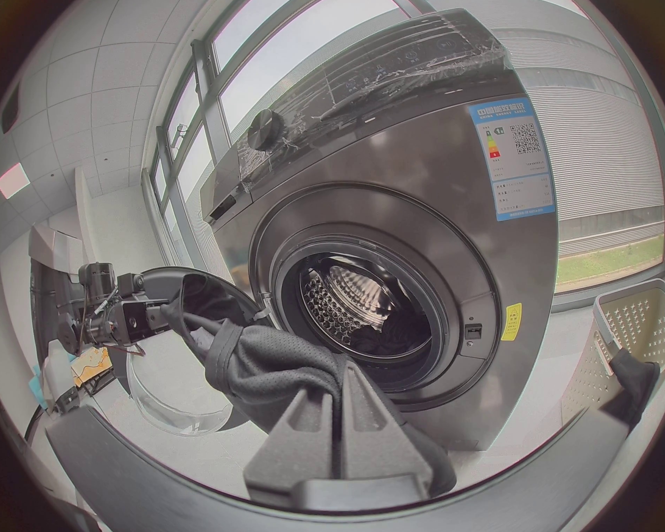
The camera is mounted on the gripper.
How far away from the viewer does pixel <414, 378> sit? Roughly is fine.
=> 0.26 m from the camera.
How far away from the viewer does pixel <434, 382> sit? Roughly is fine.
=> 0.24 m from the camera.
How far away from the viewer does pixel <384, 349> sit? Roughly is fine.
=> 0.43 m from the camera.
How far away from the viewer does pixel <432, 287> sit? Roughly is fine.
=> 0.20 m from the camera.
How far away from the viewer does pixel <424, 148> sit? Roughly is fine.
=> 0.14 m from the camera.
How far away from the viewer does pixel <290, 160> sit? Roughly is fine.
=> 0.21 m from the camera.
